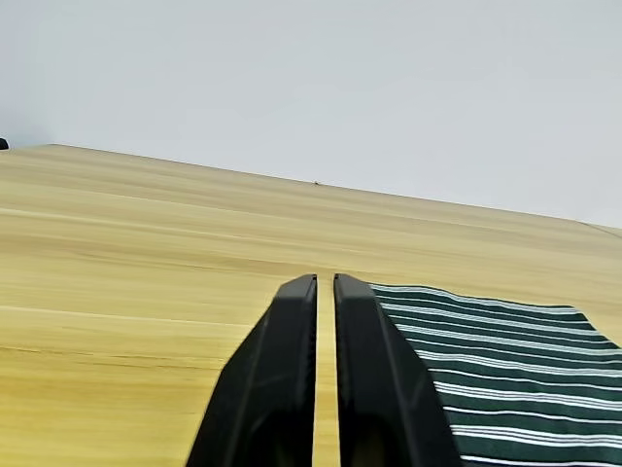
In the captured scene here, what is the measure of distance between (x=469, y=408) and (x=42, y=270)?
1.216 ft

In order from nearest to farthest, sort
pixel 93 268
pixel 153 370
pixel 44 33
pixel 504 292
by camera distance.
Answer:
pixel 153 370, pixel 93 268, pixel 504 292, pixel 44 33

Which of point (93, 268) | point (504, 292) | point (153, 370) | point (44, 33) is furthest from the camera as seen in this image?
point (44, 33)

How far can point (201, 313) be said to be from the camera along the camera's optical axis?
253 millimetres

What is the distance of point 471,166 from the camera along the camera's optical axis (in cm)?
74.1

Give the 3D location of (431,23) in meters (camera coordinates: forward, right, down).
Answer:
(0.606, 0.241, -0.471)

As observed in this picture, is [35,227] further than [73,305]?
Yes

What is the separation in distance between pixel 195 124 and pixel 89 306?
1.809 ft

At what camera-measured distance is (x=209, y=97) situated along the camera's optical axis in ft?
2.115

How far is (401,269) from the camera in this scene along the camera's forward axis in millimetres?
397

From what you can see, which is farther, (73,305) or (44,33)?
(44,33)

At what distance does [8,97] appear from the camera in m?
0.625

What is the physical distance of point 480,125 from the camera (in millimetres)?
691

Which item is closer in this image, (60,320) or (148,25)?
(60,320)

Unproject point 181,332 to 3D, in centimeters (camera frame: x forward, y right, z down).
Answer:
(23.0, -10.5, 6.2)

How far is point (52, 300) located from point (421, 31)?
756 millimetres

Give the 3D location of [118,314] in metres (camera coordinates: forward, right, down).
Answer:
(0.235, -0.157, 0.049)

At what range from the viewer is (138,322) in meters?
0.232

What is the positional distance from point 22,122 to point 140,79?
0.296 metres

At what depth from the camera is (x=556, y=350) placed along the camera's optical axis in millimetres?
282

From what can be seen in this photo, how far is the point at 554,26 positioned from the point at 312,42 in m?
0.519

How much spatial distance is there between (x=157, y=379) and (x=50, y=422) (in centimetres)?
5.5

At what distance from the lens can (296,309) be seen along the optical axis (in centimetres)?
7.2
